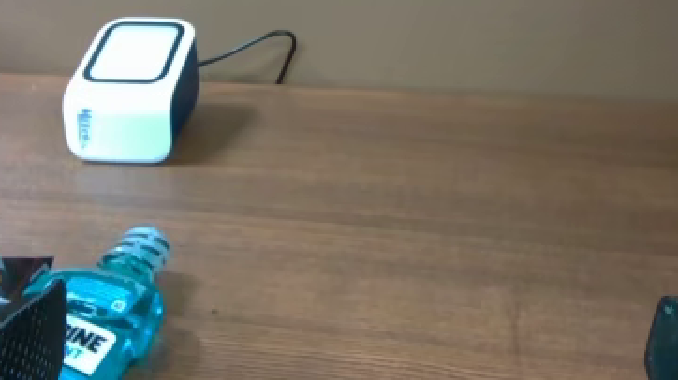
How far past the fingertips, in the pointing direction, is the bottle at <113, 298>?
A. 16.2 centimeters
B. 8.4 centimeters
A
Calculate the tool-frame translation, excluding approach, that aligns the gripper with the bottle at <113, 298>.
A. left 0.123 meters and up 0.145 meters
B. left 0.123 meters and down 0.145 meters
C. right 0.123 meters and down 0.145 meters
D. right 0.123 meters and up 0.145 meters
B
